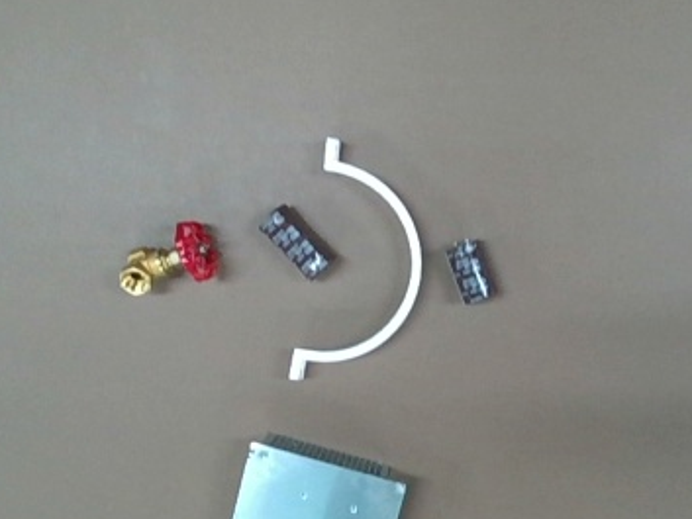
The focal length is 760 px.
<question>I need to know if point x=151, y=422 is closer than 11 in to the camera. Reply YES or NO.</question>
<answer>NO</answer>
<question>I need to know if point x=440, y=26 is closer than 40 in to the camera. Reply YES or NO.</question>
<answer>YES</answer>
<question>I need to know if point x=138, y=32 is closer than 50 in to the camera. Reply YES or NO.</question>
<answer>YES</answer>
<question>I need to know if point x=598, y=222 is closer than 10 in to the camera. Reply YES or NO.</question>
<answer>NO</answer>
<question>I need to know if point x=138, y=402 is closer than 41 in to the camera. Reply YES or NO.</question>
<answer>YES</answer>
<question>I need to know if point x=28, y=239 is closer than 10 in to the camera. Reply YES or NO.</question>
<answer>NO</answer>
